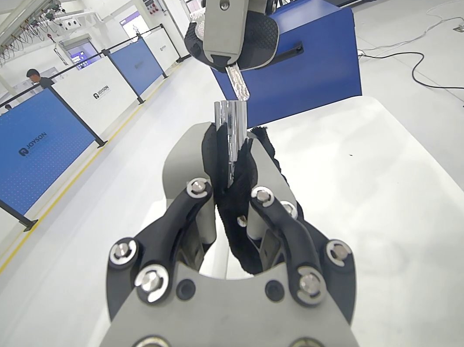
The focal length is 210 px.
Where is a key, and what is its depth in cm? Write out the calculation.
Position in the image: (238, 84)
Edge pixels: (231, 66), (245, 101)
Size in the image = sqrt((245 - 231)**2 + (101 - 66)**2) = 38 px
True size ~ 2.3 cm
Distance from the camera = focal length * true size / size in the image = 210 * 2.3 / 38 = 12.7 cm
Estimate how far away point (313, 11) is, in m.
0.641
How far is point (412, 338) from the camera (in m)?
0.194
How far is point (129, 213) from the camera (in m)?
1.623
